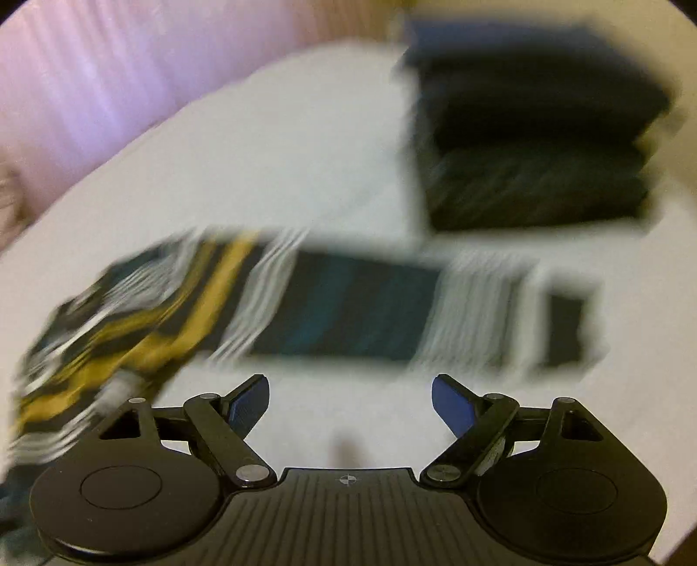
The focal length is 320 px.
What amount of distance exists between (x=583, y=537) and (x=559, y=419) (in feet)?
0.143

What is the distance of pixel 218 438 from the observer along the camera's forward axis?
2.75 inches

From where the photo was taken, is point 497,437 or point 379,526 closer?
point 379,526

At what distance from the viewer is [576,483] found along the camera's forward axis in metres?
0.047

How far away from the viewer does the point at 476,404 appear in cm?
9.5

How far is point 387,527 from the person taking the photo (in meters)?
0.045

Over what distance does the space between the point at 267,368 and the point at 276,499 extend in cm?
30.3

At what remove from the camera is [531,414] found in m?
0.082

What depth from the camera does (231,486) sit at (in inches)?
2.19

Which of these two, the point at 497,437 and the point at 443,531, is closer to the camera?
the point at 443,531

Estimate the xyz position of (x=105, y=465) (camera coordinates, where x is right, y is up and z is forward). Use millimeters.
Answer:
(-52, -34, 48)

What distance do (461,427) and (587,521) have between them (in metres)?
0.064

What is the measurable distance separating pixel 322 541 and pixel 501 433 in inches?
2.07

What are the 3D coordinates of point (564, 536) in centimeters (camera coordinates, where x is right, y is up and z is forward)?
(3.5, -3.8, 3.5)

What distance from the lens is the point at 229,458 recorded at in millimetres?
63

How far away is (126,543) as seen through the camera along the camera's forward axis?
0.104 ft

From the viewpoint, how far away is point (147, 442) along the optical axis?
0.199 ft

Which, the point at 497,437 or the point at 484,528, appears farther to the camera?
the point at 497,437

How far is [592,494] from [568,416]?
0.036 m

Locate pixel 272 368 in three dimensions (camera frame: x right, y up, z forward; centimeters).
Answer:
(-8.6, -6.7, 34.1)
